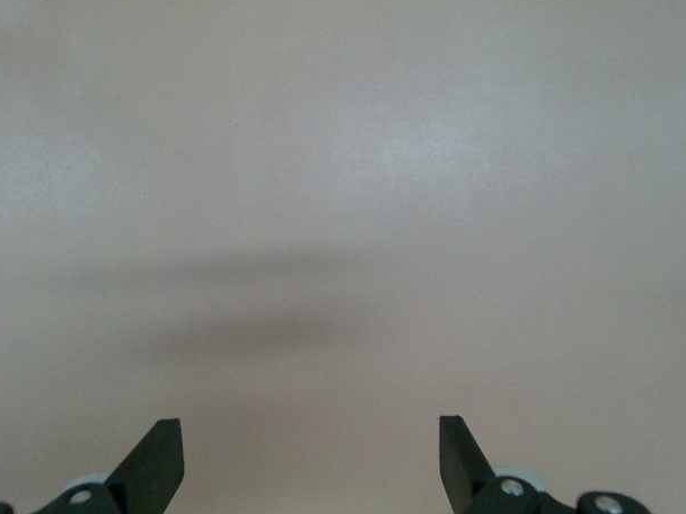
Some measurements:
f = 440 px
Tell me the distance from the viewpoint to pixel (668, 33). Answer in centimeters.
54.7 cm
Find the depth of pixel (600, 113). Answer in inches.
22.1 in
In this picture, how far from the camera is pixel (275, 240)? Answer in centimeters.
59.8 cm
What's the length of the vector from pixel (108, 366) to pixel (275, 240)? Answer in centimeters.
31.3 cm
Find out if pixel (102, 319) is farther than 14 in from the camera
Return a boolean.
true
